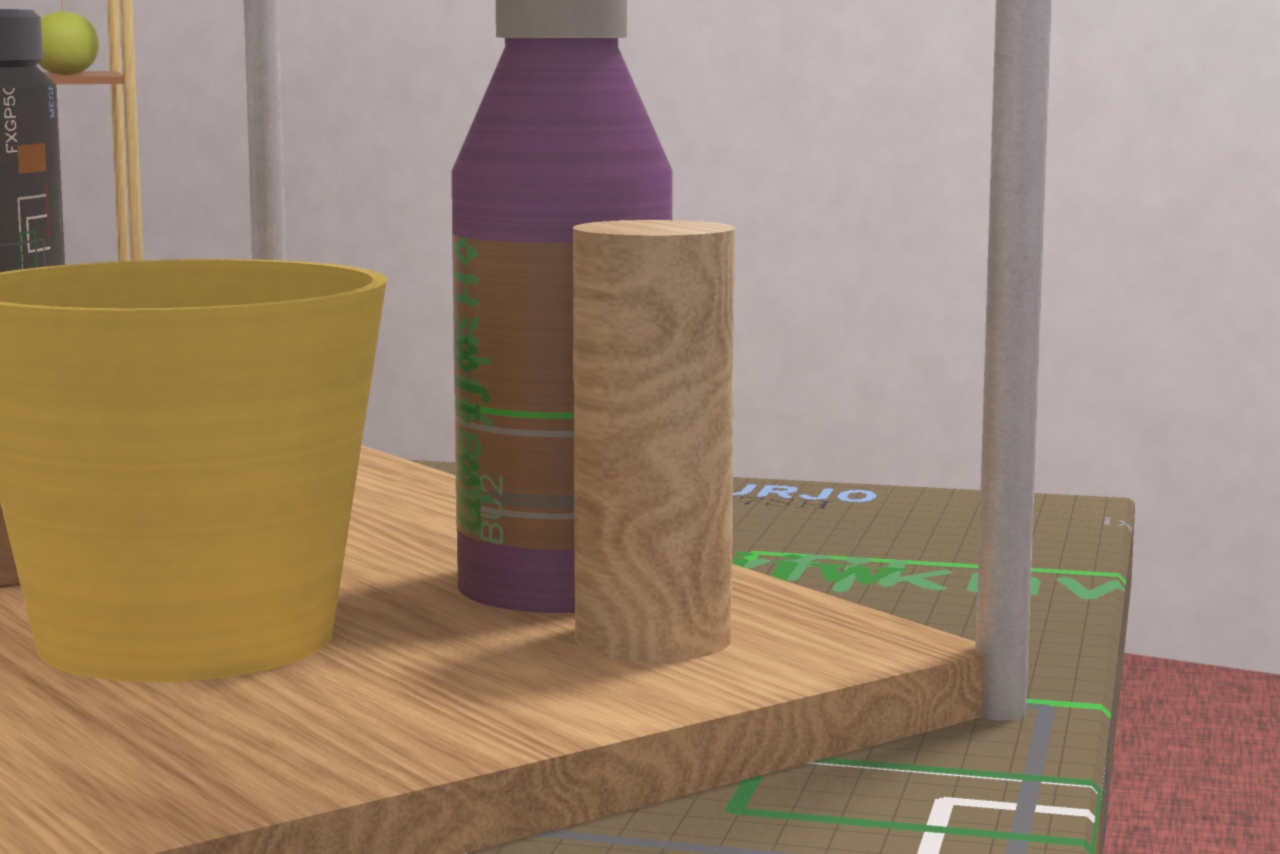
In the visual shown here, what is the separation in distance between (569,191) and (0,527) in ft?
0.522

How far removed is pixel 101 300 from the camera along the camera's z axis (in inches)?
19.27

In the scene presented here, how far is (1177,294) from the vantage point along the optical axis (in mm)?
2612

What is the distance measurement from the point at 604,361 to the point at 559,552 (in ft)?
0.200

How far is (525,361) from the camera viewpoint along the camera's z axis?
0.481 m

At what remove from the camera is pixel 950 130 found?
8.908 feet

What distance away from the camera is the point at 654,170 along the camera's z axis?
19.05 inches

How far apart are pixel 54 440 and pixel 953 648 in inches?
7.58

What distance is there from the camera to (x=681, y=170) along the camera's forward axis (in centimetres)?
290.5

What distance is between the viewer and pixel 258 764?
0.391 m

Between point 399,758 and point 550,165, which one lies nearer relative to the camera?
point 399,758

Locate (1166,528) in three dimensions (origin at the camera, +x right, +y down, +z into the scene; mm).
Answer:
(653, 126, 2666)

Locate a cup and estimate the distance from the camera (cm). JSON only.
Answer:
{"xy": [182, 458], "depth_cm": 42.3}

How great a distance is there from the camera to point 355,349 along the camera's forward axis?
0.443 m

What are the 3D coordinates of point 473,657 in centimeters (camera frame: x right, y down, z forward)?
(-3.5, 4.9, 45.6)

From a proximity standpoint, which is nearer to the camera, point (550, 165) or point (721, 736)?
point (721, 736)

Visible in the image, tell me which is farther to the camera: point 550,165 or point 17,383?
point 550,165

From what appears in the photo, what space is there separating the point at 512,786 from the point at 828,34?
246.4 cm
